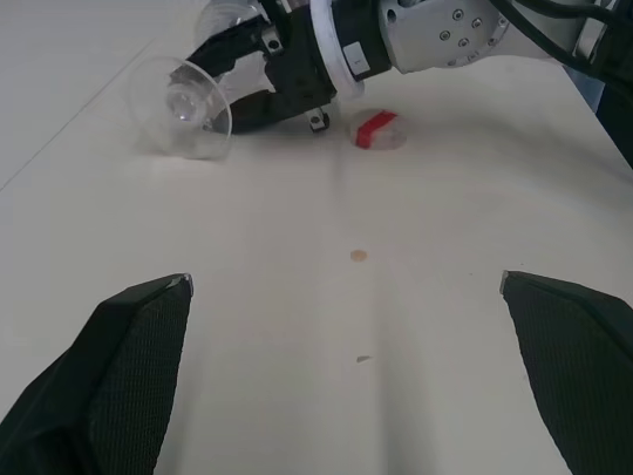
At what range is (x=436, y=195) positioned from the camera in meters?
0.288

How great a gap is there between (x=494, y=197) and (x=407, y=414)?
161mm

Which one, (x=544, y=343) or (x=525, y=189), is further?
(x=525, y=189)

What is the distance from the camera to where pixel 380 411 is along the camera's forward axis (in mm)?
181

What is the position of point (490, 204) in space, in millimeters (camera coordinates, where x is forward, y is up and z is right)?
(283, 20, 106)

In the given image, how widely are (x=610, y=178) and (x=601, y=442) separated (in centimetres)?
29.0

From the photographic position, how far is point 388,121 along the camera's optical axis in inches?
12.97

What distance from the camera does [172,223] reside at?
0.264 m

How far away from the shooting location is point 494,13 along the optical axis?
0.255 meters

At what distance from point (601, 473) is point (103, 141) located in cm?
33.8

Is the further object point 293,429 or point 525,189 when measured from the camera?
point 525,189

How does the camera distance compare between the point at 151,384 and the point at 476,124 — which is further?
the point at 476,124

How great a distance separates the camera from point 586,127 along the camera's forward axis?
356 millimetres

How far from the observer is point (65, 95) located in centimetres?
38.0

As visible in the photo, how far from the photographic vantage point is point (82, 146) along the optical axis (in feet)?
1.060

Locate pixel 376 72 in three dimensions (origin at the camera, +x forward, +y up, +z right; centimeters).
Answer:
(28.7, 10.2, 3.7)

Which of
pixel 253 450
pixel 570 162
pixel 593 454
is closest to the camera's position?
pixel 593 454

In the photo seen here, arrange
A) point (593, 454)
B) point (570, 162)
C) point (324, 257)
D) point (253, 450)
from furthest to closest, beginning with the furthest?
point (570, 162) > point (324, 257) > point (253, 450) > point (593, 454)

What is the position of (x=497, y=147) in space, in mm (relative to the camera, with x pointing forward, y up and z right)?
(330, 64, 129)

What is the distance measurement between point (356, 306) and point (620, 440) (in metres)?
0.157

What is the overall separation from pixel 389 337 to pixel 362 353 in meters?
0.015

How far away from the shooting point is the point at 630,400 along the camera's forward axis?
0.211 ft

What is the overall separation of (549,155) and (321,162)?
0.160m
